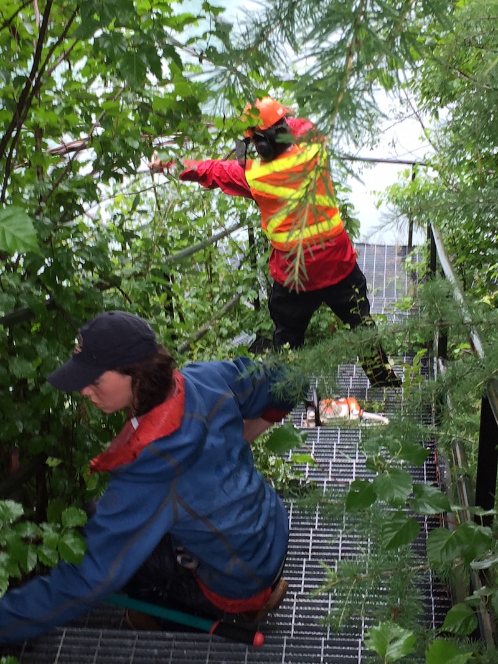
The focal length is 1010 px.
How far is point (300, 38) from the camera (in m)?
2.06
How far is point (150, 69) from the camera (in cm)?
263.1
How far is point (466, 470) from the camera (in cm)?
314.0
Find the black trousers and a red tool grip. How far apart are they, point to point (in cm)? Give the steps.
Black trousers: pixel (309, 301), depth: about 449.6 cm
Red tool grip: pixel (238, 633), depth: about 313.5 cm
Offset across the image: about 111.8 cm
Depth offset = 449.6 - 313.5 = 136.1 cm
Distance = sqrt(offset across the image^2 + depth offset^2) = sqrt(111.8^2 + 136.1^2) = 176.1 cm
